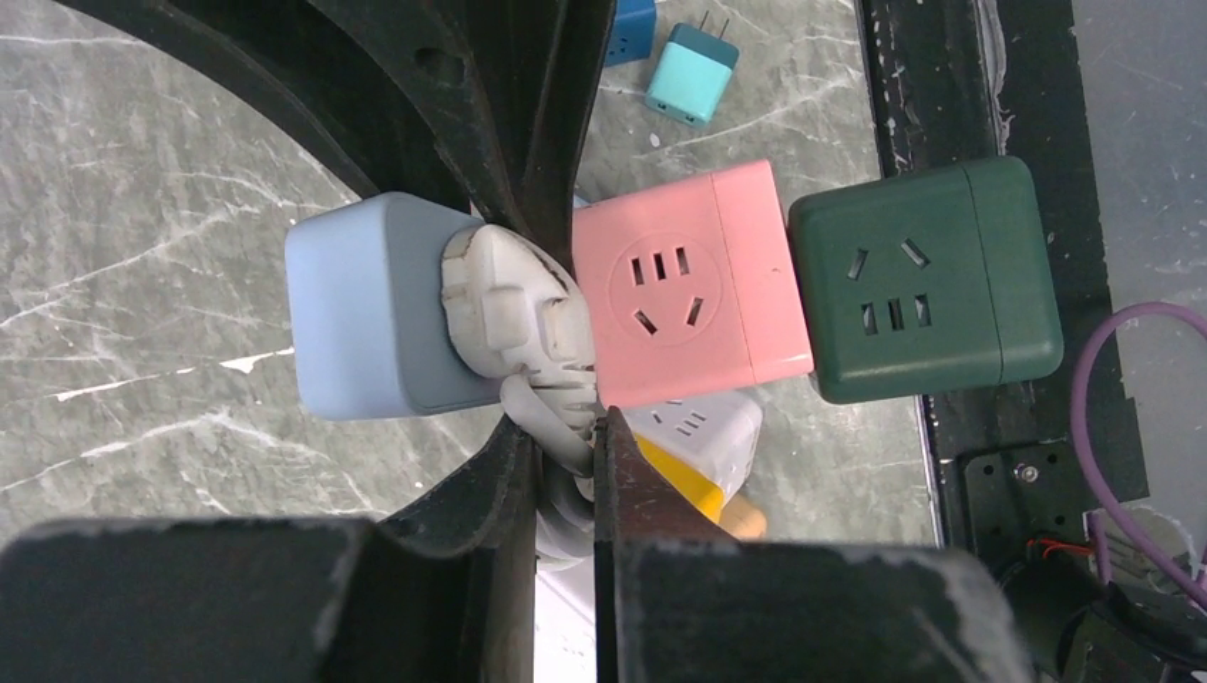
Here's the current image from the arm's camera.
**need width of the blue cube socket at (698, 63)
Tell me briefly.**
The blue cube socket at (698, 63) measures 4.0 centimeters across.

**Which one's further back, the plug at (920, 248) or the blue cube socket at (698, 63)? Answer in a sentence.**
Of the two, the plug at (920, 248) and the blue cube socket at (698, 63), the farther is the blue cube socket.

